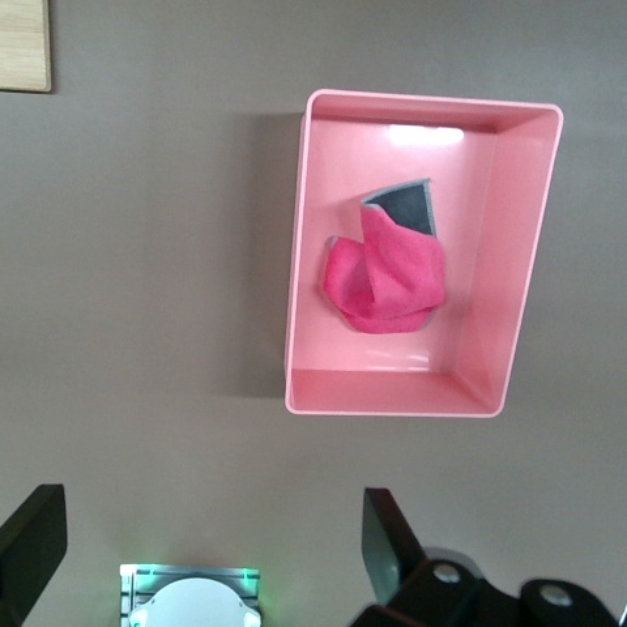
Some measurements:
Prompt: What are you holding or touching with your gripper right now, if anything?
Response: The gripper doesn't appear to be holding or touching anything.

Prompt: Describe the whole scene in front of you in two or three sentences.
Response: A pink rectangular bin sits on a plain grey surface, with a crumpled bright pink and dark grey cloth inside it. Black gripper parts show at the bottom left and bottom right, and between them is a rounded white object with a greenish glow around it. The corner of a light wooden item is visible at the top left.

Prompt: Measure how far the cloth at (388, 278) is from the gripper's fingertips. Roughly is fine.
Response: Around 17 in.

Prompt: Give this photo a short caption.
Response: Pink cloth in a pink bin

